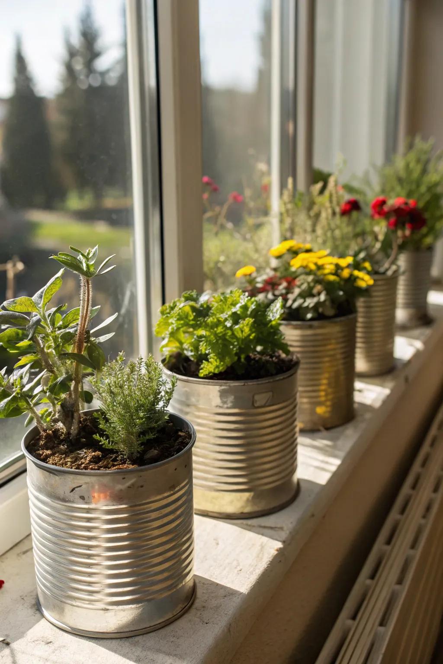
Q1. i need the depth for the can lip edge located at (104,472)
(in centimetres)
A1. 57.1

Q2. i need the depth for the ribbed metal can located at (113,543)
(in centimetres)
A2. 58.6

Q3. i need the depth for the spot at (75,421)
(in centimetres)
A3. 62.9

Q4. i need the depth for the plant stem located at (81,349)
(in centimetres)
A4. 61.4

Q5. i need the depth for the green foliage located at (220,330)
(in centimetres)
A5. 71.8

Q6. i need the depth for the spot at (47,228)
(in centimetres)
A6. 73.4

